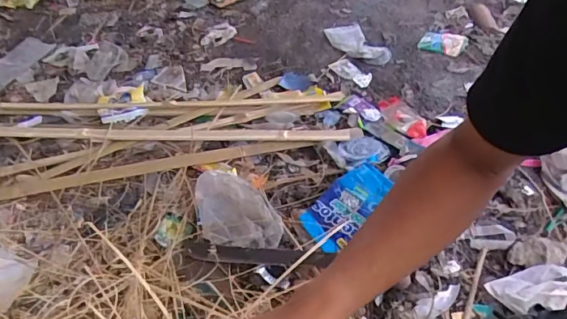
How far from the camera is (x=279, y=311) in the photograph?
1.351ft

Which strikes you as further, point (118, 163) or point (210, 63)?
point (210, 63)

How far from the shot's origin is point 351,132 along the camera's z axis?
1062 millimetres

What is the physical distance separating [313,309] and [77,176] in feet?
2.517

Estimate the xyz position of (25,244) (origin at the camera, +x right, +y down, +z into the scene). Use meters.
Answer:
(-0.486, 0.159, 0.869)

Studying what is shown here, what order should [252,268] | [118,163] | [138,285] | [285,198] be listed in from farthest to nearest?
[118,163]
[285,198]
[252,268]
[138,285]

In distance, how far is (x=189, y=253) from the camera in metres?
0.851

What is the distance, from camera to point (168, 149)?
106.2cm

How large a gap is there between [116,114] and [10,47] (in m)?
0.533

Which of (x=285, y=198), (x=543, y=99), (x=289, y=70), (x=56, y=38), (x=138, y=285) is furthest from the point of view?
(x=56, y=38)

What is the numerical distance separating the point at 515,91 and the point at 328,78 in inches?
33.83

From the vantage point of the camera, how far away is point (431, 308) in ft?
2.456

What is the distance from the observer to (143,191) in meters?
0.979

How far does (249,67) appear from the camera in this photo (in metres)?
1.276

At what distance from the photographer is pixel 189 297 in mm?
761

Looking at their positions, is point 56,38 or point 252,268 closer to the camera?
point 252,268

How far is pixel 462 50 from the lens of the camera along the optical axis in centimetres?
127.1

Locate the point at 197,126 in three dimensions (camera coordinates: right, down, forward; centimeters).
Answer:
(-20.5, -7.8, 109.5)

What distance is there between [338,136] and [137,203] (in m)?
0.455

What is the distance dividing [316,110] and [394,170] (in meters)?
0.280

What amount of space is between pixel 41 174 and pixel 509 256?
3.119 ft

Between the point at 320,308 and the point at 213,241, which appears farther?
the point at 213,241

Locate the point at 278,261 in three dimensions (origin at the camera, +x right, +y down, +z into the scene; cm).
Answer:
(-0.9, 18.4, 83.0)
